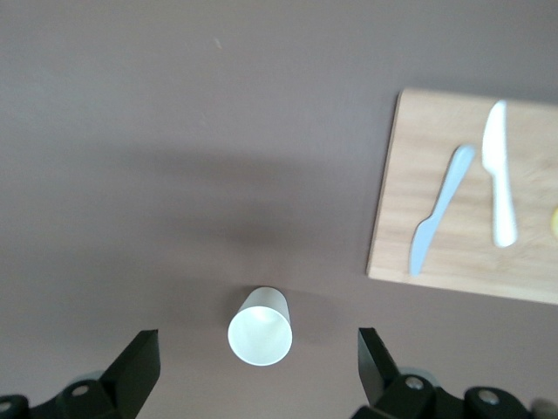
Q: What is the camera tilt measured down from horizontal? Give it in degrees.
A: 79
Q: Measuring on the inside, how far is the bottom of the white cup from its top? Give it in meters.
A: 0.072
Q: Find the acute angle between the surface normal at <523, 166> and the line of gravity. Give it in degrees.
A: 1
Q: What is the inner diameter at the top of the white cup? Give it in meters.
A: 0.071
